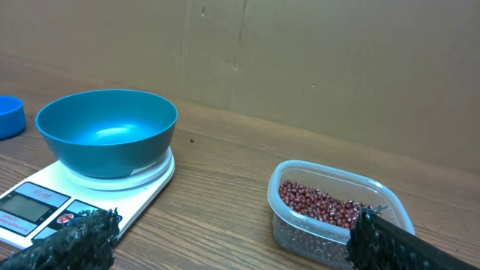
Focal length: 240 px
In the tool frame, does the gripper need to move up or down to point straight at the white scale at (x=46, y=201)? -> down
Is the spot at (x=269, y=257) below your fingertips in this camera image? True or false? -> true
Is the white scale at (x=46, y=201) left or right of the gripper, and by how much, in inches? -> 8.9 in left
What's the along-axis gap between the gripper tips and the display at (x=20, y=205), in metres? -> 0.141 m
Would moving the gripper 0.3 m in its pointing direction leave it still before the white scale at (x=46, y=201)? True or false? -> false
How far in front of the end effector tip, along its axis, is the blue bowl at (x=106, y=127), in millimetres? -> 282 mm
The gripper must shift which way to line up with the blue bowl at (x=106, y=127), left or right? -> left
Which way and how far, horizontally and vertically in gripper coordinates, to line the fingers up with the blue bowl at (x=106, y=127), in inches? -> 8.4 in left; 3.2 in down
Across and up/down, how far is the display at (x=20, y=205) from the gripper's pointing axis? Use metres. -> 0.247 m left; 0.117 m down
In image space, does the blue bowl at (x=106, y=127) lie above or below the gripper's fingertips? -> above
